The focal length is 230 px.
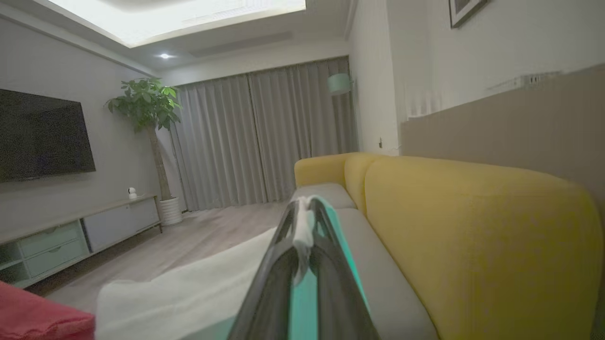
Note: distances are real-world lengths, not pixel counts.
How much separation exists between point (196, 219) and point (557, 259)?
352.3 centimetres

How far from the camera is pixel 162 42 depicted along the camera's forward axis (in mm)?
2866

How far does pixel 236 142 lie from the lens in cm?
372.6

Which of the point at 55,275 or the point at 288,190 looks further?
the point at 288,190

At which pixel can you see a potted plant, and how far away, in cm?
[146,109], 286.4 cm

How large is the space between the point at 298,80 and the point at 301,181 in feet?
5.46

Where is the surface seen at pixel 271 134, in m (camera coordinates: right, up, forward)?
(-0.504, 0.865, 3.669)

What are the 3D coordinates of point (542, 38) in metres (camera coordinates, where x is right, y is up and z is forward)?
(0.894, 0.567, 0.810)

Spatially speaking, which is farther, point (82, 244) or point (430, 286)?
point (82, 244)

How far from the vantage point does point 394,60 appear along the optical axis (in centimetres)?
162.6

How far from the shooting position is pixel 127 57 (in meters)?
2.95

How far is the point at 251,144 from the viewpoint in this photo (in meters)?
3.72

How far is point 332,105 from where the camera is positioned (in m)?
3.54

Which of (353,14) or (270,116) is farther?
(270,116)

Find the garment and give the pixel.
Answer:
[198,288]

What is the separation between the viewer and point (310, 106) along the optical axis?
3557mm

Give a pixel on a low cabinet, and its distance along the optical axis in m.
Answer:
(71, 236), 1.805 m

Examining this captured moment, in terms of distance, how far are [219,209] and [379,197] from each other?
3.24m

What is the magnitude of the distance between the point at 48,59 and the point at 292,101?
2.70 m

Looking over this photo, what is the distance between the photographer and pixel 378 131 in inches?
88.96

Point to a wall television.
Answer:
(42, 134)
